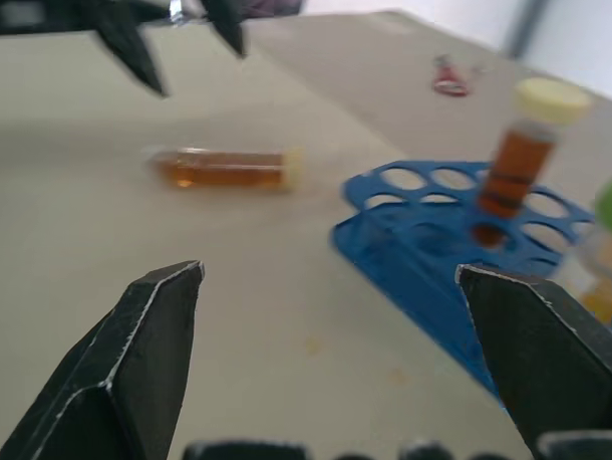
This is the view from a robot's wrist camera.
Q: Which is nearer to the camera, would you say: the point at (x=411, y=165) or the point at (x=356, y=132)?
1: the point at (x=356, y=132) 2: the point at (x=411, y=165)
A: 2: the point at (x=411, y=165)
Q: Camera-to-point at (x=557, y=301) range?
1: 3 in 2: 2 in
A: 1: 3 in
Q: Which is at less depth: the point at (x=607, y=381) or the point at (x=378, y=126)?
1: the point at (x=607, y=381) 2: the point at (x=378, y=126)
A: 1: the point at (x=607, y=381)
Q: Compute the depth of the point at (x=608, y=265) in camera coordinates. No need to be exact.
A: 5 in
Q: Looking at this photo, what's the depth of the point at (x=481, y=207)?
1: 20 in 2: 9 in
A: 2: 9 in
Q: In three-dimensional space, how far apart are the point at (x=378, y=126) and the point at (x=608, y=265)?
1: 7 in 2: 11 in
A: 2: 11 in
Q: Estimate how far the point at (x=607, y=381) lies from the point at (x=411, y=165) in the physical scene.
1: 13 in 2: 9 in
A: 2: 9 in
